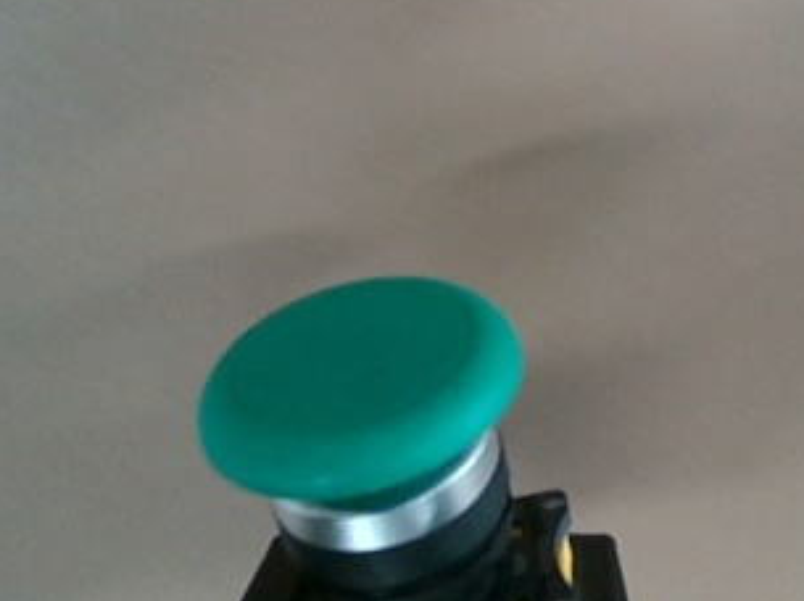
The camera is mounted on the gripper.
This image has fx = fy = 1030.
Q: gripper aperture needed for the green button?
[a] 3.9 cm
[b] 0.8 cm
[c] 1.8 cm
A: a
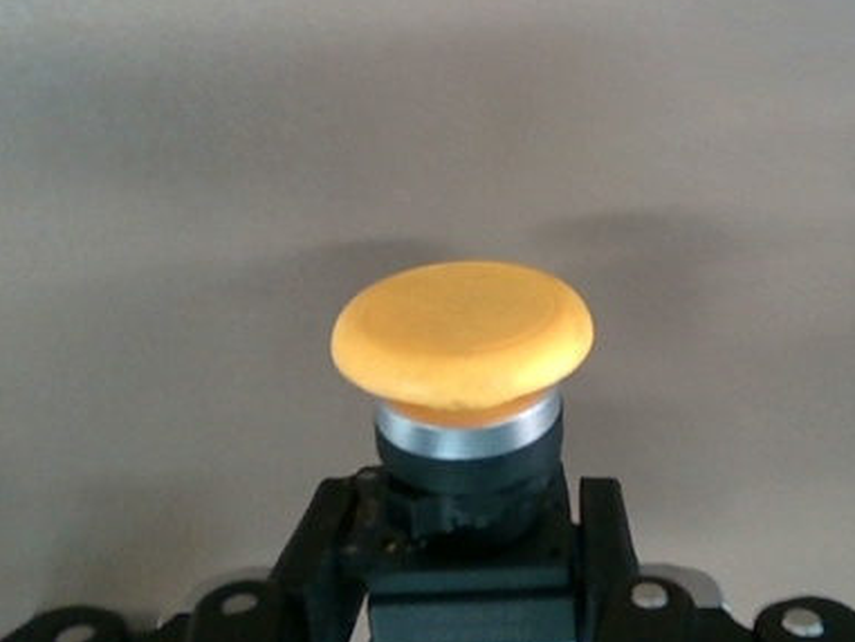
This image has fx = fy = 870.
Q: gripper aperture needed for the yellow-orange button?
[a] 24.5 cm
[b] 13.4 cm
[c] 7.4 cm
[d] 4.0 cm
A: d
